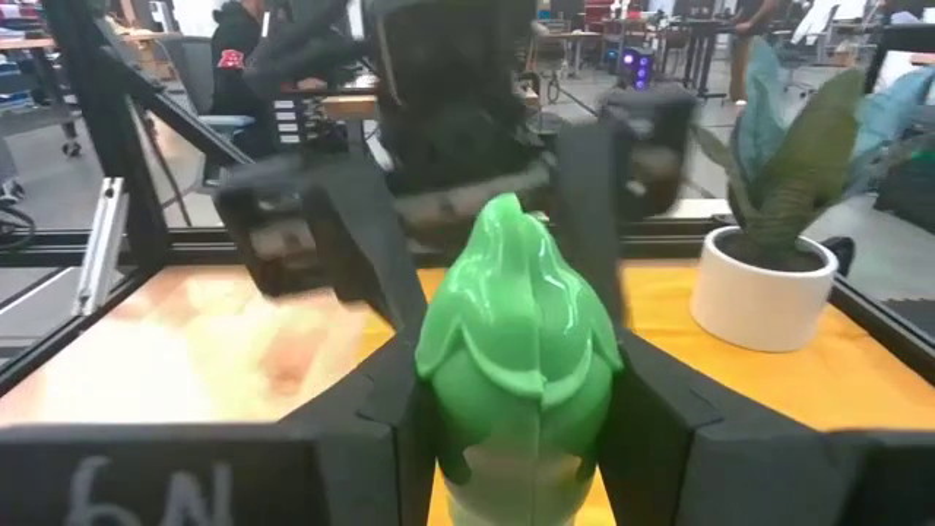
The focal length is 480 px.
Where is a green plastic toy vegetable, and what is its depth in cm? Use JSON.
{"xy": [517, 355], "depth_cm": 6.9}
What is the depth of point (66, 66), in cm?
45.7
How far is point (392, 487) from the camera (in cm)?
6.4
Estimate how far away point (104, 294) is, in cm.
48.3
